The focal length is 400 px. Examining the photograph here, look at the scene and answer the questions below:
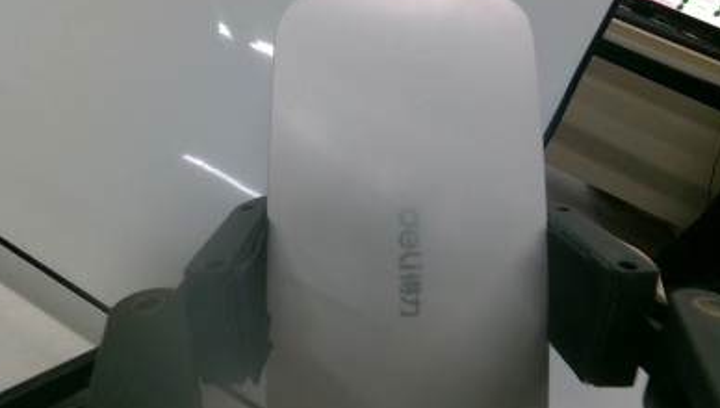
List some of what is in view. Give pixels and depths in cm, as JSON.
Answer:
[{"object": "white eraser", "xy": [401, 206], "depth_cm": 8.4}]

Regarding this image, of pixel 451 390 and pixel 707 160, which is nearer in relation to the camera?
pixel 451 390

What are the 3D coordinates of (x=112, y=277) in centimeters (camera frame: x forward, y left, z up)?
(18.1, 11.1, -3.3)

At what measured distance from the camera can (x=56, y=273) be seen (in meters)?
0.18

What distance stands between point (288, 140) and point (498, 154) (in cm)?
4.5

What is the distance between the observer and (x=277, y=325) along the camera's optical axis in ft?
0.28

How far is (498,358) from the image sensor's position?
0.08 metres

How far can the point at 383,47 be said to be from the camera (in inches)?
3.54

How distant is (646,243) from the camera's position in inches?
61.30

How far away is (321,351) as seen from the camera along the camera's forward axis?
0.275 ft

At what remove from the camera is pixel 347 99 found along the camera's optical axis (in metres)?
0.09

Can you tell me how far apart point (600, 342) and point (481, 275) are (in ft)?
0.08

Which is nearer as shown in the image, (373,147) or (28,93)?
(373,147)

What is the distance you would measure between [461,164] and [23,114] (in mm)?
214

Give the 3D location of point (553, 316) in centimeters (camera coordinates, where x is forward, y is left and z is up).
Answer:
(8.4, -4.1, -2.3)

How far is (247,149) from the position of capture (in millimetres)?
177

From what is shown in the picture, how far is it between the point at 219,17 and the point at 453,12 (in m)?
0.13

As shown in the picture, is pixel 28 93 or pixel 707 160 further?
pixel 707 160
